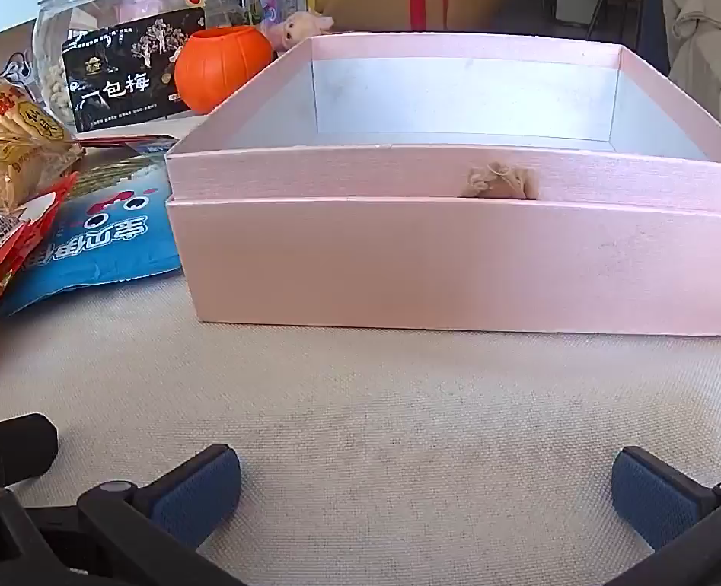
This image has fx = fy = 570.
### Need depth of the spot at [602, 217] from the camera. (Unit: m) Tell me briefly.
It's 0.159m away.

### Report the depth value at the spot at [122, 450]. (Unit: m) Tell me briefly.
The camera is 0.161m from the spot at [122, 450].

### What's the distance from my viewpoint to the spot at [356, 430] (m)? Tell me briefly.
Depth: 0.163m.

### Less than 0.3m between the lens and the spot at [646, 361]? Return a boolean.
true

